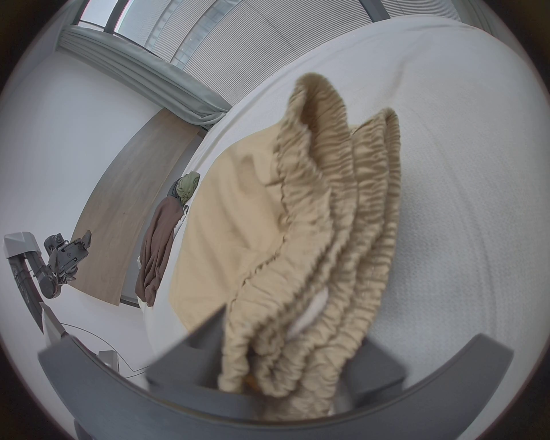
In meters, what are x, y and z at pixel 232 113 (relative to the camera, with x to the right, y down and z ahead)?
(-0.250, -0.636, 0.743)

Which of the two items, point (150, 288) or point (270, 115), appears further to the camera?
point (150, 288)

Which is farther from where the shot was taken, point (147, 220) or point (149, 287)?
point (147, 220)

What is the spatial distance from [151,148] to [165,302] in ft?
3.594

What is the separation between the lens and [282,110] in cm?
23.1

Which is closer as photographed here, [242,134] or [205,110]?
[242,134]

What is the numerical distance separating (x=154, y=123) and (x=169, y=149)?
264 millimetres

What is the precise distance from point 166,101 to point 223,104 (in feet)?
1.560

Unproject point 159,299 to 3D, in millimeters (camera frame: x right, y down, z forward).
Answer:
(-278, 191, 279)

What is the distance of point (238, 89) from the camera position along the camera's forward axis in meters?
0.924

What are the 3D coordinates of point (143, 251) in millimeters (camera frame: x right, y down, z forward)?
(-459, 107, 410)

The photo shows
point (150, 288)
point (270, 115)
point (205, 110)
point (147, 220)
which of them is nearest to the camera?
point (270, 115)

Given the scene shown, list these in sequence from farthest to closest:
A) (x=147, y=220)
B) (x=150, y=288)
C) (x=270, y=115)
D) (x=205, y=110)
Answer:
1. (x=205, y=110)
2. (x=147, y=220)
3. (x=150, y=288)
4. (x=270, y=115)

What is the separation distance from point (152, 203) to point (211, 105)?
870 millimetres

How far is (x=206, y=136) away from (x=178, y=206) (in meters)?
0.888

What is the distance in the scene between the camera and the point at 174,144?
927 mm

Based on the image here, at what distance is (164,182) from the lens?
2.801ft

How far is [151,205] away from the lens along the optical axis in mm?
772

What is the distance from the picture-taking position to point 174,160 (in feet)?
3.023

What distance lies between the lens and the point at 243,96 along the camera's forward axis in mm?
975

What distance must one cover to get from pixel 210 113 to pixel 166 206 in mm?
996

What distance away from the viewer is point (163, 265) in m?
0.344

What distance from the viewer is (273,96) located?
32.4 cm
